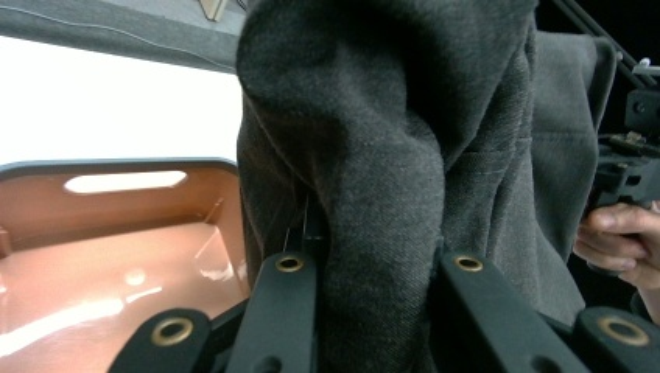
From this vantage point, how far off is pixel (193,285)? [cm] Reply in plain English.
The depth is 30.8 cm.
Estimate the camera's range to the grey cloth at (389,193). [cm] Reply in plain English.
That's 6.9 cm.
Next: pixel (228,341) or pixel (240,257), which is closer to the camera? Reply in plain English.
Pixel (228,341) is nearer the lens.
